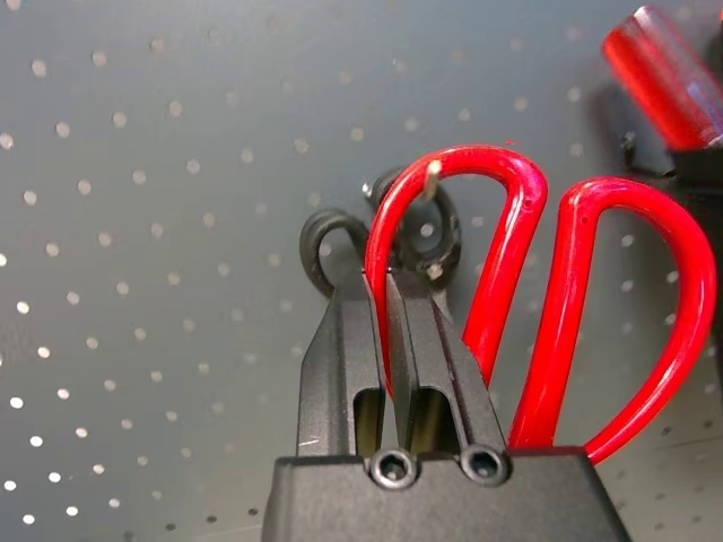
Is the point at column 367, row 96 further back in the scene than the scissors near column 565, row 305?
yep
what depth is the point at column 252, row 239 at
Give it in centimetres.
approx. 20.3 cm
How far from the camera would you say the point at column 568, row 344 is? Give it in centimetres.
approx. 15.0 cm
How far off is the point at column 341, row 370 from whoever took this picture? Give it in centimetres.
approx. 13.2 cm
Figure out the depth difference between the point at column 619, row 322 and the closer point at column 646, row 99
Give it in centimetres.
approx. 5.8 cm
